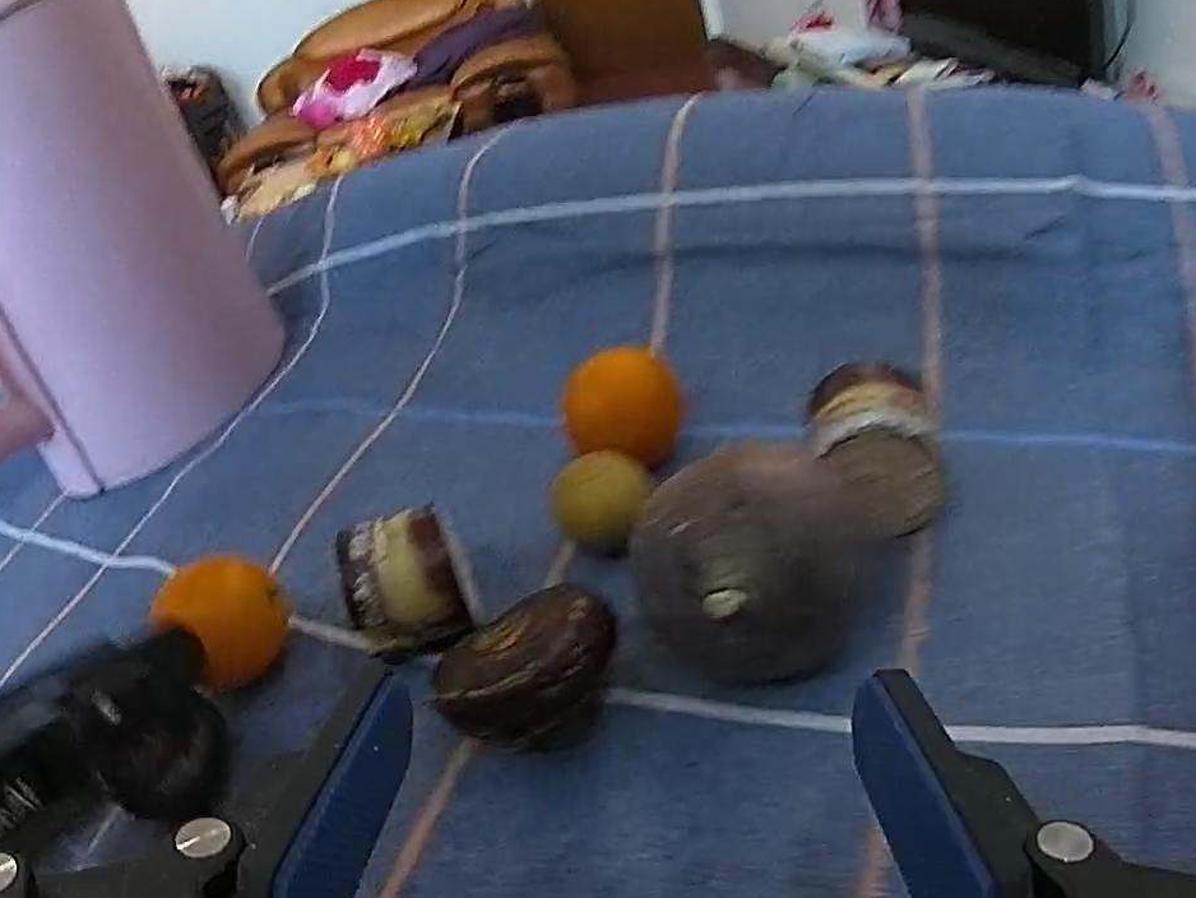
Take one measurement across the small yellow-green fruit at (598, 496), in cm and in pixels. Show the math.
Actual size: about 2.4 cm
Opposite edges: (577, 542), (618, 453)
Size in pixels = sqrt((618 - 577)^2 + (542 - 453)^2) = 98 px
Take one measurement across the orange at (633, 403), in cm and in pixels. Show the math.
Actual size: about 3.3 cm
Opposite edges: (563, 392), (681, 412)
Size in pixels = sqrt((681 - 563)^2 + (412 - 392)^2) = 120 px
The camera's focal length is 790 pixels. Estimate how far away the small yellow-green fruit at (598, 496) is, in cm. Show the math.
Depth = focal length * actual size / size in pixels = 790 * 2.4 / 98 = 19.3 cm
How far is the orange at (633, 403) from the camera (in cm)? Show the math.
Depth = focal length * actual size / size in pixels = 790 * 3.3 / 120 = 21.7 cm
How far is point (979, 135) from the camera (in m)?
0.23
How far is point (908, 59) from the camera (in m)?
1.63
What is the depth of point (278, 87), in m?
3.21
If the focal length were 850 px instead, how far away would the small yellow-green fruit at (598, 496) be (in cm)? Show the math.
Depth = focal length * actual size / size in pixels = 850 * 2.4 / 98 = 20.8 cm
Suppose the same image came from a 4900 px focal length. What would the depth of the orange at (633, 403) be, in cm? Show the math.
Depth = focal length * actual size / size in pixels = 4900 * 3.3 / 120 = 134.8 cm
